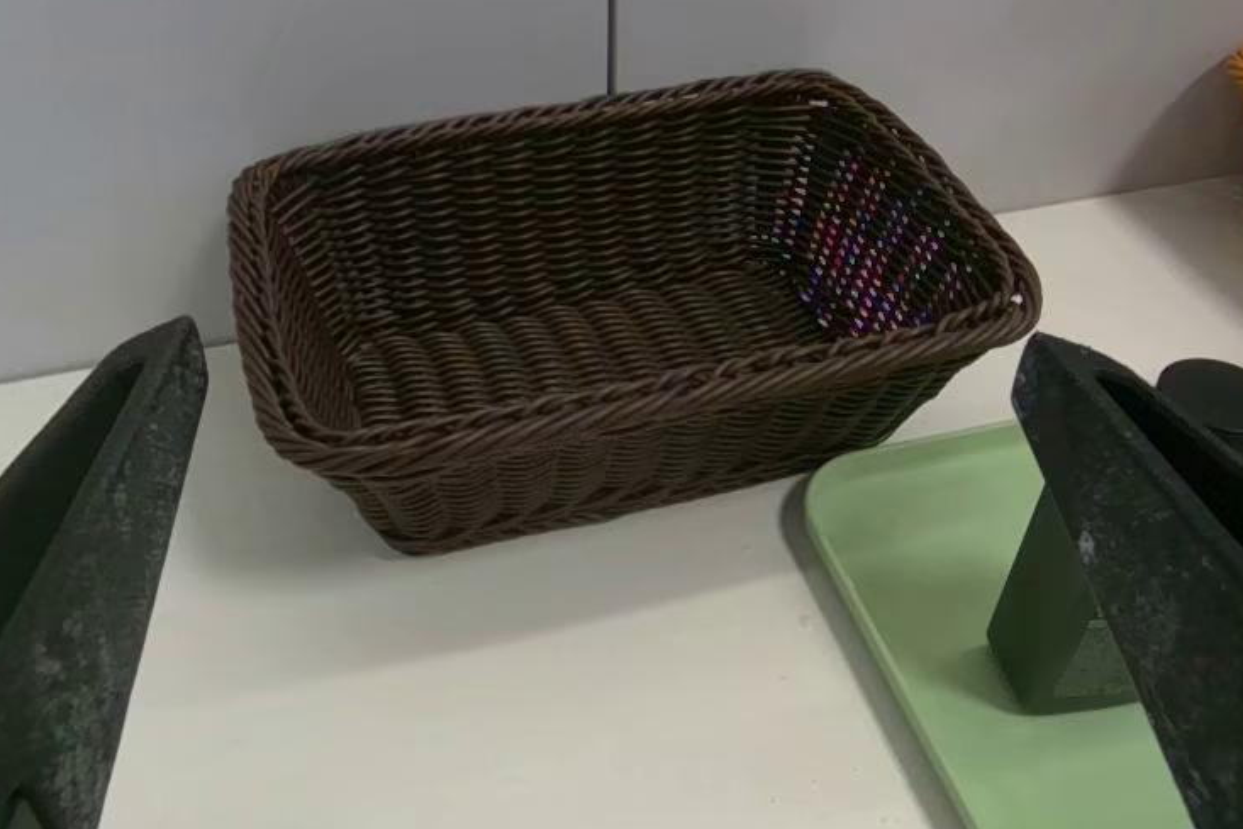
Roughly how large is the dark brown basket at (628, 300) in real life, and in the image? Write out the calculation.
Actual span ≈ 29.6 cm
Edges: (244, 375), (997, 223)
Span in the image = √((997 − 244)² + (375 − 223)²) = 768 px
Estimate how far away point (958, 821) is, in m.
0.357
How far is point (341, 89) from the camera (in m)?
0.481
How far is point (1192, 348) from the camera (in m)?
0.521
